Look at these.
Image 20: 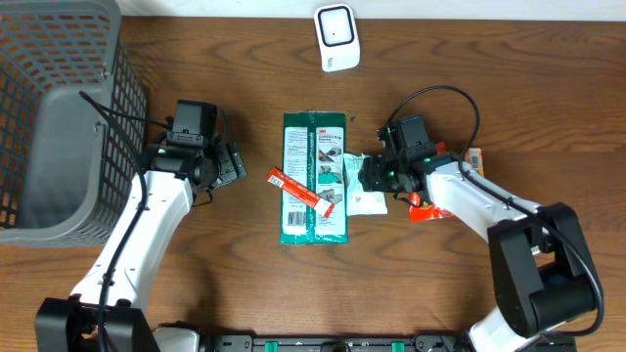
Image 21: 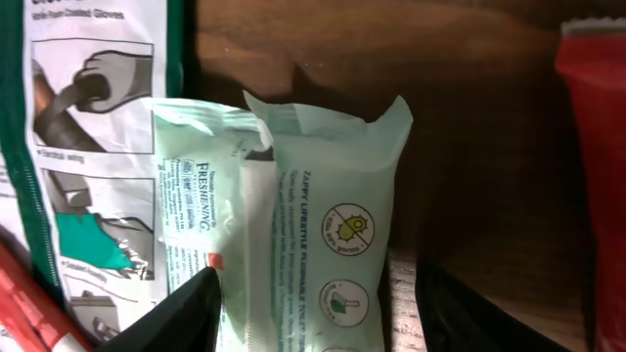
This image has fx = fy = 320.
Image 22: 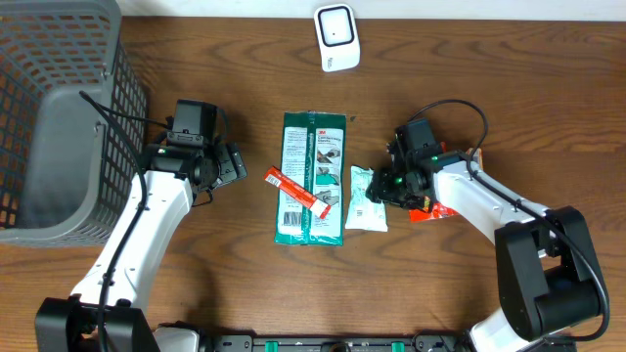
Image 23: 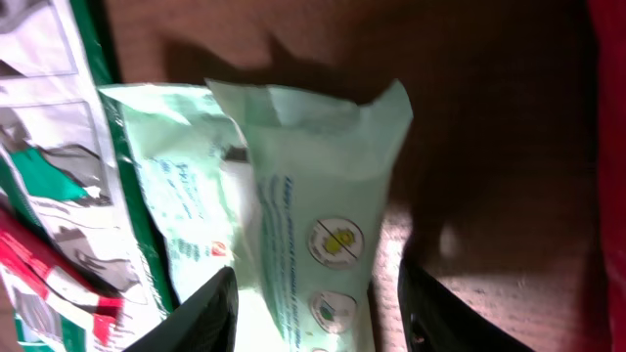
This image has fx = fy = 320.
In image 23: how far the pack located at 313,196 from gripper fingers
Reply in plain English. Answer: 3.6 cm, roughly.
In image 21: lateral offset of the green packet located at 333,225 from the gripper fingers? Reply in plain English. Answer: Close to 0.6 cm to the right.
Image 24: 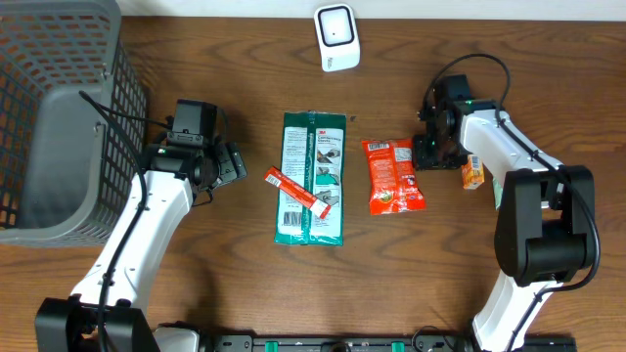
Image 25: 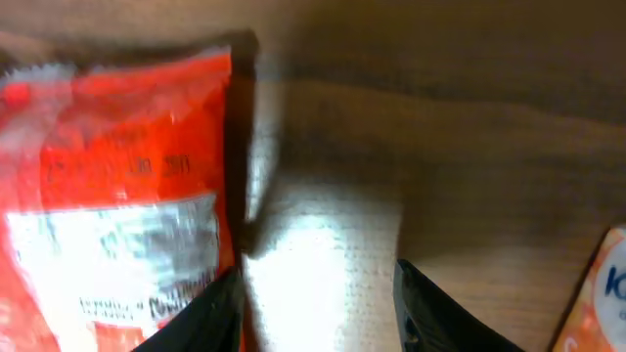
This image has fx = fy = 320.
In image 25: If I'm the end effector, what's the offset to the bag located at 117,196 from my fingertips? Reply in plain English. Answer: About 4.0 cm to the left, 4.0 cm up and 1.4 cm back.
